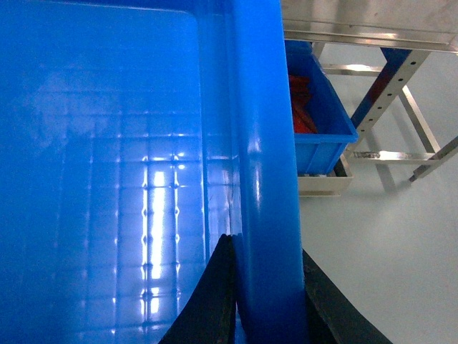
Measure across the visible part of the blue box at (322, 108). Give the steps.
True size ≈ 39.3 cm
Endpoints: (318, 62), (329, 172)
Size in the image = √((329 − 318)² + (172 − 62)²) = 111 px
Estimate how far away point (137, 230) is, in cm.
22.3
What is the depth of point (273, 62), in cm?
8.2
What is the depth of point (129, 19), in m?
0.269
